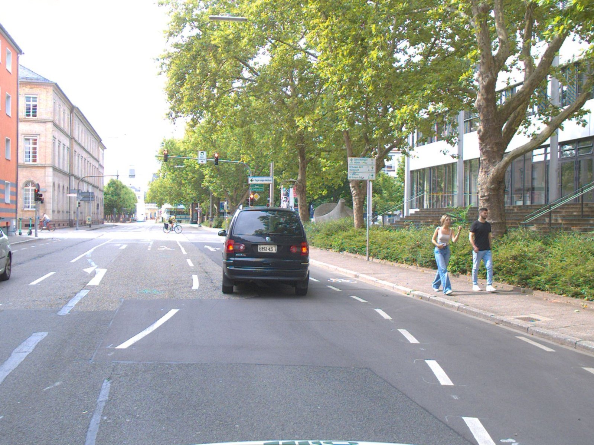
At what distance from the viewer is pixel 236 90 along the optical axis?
127ft

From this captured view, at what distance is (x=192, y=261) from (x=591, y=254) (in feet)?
40.6

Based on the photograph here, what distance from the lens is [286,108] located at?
33.7 meters

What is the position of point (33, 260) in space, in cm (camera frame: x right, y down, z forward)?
(-905, 125, 2033)

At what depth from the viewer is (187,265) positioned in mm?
18623

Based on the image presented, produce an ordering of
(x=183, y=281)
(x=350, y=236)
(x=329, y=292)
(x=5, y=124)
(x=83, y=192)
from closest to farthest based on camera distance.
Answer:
(x=329, y=292) < (x=183, y=281) < (x=350, y=236) < (x=5, y=124) < (x=83, y=192)

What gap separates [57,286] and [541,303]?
31.5 ft

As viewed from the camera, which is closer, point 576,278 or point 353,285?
point 576,278

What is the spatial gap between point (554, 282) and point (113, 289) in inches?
349

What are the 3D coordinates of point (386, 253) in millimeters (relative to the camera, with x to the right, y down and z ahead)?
(3024, 1010, 20374)

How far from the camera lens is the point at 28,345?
6.89m

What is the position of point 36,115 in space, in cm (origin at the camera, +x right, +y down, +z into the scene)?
(-2524, -994, 5743)

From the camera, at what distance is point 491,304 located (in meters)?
11.1

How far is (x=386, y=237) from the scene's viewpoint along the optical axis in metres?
21.7

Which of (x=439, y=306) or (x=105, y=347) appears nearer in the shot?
(x=105, y=347)

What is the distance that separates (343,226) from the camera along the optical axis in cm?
2812

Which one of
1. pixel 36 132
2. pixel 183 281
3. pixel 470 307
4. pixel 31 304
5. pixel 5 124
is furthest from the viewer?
pixel 36 132

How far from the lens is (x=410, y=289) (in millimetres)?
13607

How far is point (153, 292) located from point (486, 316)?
6.29 metres

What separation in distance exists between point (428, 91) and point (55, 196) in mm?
52149

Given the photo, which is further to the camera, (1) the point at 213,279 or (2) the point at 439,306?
(1) the point at 213,279

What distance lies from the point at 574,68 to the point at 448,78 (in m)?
3.50

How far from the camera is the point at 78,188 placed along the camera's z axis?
7560 centimetres
